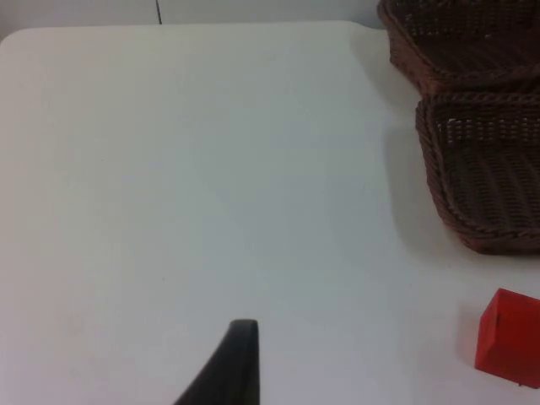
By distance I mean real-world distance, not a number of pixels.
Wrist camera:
Length of the straight line joining the point at <76, 390> and the point at <334, 132>?

37.6 centimeters

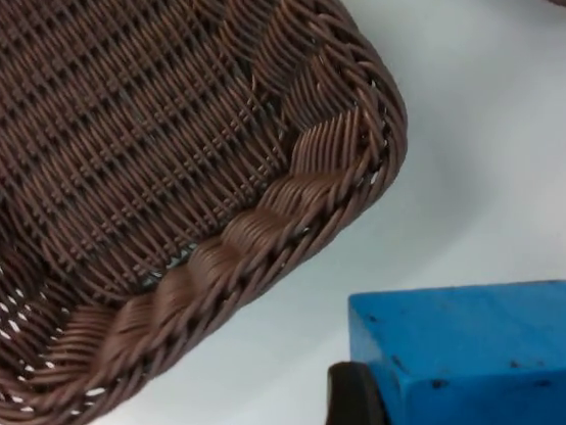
Length of the straight line joining the point at <263, 394> and the point at <72, 185>?

12.9 centimeters

